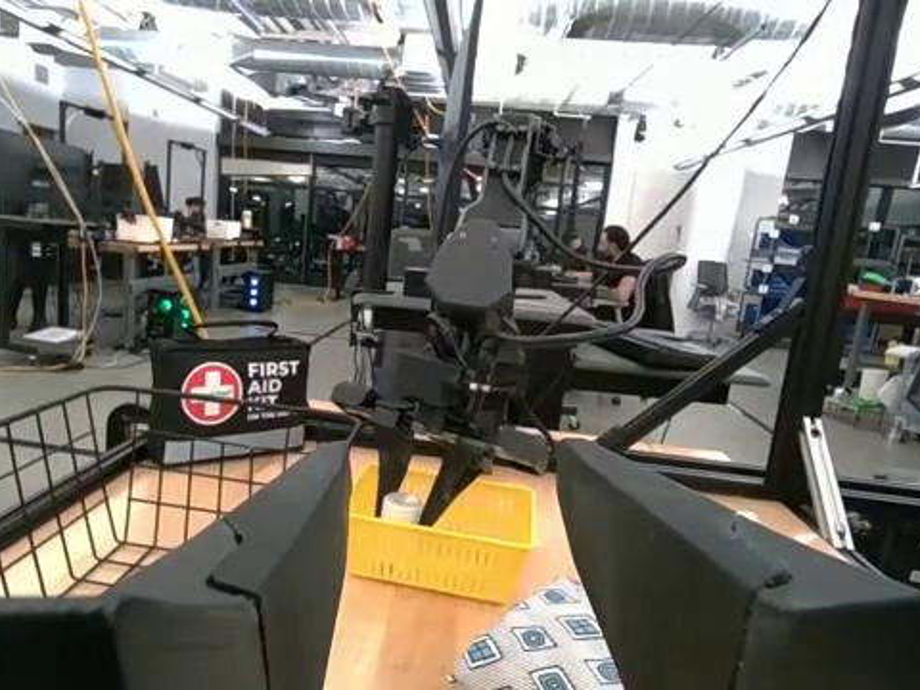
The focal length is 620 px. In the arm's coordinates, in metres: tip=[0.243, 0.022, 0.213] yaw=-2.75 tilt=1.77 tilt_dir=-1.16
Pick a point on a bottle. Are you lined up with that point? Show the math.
Bottle: at (401, 506)
Spot straight below the gripper: below the image
Gap right in the image ≈ 0.006 m
Gap up in the image ≈ 0.361 m
Image right, in the arm's axes = (cos(yaw), sin(yaw)) = (cos(-2.75), sin(-2.75)) = (-0.924, -0.382)
Image up, in the arm's axes = (-sin(yaw), cos(yaw)) = (0.382, -0.924)
Move = gap right × image right + gap up × image up = 0.006 × (-0.924, -0.382) + 0.361 × (0.382, -0.924) = (0.132, -0.336) m
Goal = tip + move = (0.243, 0.022) + (0.132, -0.336) = (0.375, -0.314) m
Distance to move = √(0.132² + (-0.336)²) = 0.361 m
Lined up (within 0.02 m)? 0.361 ≥ 0.02, so no
